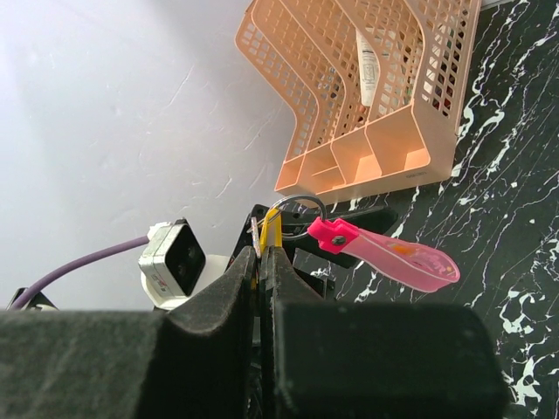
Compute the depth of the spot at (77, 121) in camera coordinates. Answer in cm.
66 centimeters.

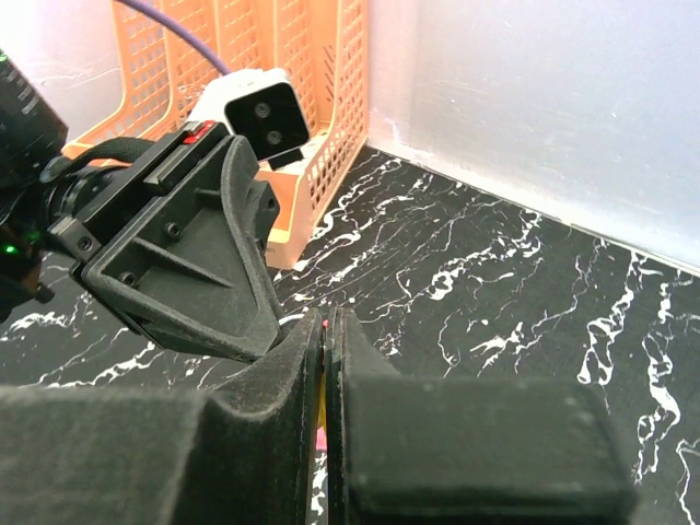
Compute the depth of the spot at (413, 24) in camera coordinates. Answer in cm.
55 centimeters.

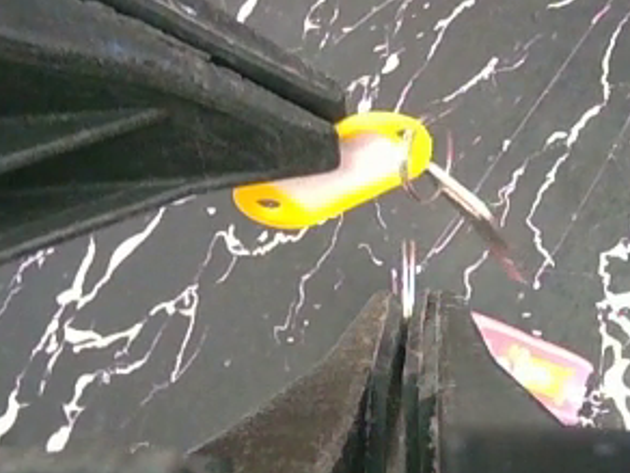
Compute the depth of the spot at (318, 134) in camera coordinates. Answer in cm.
16 centimeters.

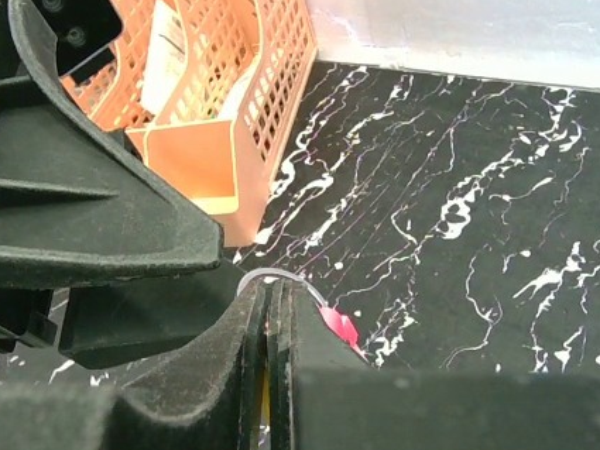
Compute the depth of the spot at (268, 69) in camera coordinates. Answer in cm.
53 centimeters.

